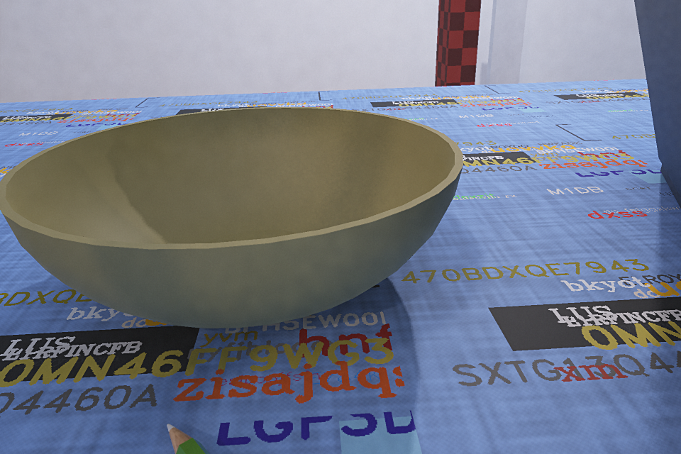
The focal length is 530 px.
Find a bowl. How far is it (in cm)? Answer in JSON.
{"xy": [233, 201], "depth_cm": 27.8}
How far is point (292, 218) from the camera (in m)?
0.272
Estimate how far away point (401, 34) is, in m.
2.368
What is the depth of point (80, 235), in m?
0.218
